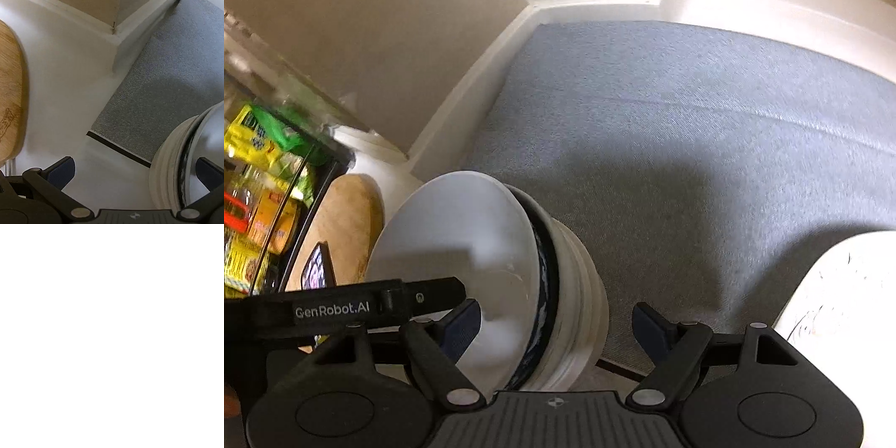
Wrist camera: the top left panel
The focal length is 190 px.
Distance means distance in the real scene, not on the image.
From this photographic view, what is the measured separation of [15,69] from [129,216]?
19.0 cm

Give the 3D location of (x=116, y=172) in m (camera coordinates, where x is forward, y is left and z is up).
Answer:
(0.176, -0.003, -0.059)

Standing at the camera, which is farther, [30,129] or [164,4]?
[164,4]

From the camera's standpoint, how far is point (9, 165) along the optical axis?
0.160 meters

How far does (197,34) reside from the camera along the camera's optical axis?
0.773 ft

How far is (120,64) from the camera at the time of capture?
0.694 feet

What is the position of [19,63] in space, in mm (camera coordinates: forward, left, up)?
(189, 106, 54)

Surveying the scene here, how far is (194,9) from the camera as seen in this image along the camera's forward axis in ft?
0.788

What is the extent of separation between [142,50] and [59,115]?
12.4 centimetres

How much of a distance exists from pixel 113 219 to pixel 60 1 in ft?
0.673

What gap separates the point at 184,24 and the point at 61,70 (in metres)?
0.180

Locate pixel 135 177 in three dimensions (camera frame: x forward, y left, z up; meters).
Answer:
(0.176, -0.022, -0.066)

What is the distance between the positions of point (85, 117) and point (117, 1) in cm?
11.6

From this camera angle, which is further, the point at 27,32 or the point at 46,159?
the point at 27,32

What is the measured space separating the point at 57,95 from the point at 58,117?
2.5cm

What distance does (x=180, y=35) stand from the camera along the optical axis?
0.750 ft

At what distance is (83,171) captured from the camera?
17.3 cm

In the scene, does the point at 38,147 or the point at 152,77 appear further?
the point at 152,77

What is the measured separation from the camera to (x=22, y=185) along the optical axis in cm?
8.5

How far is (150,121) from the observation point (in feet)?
0.639

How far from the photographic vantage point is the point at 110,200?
0.546 feet
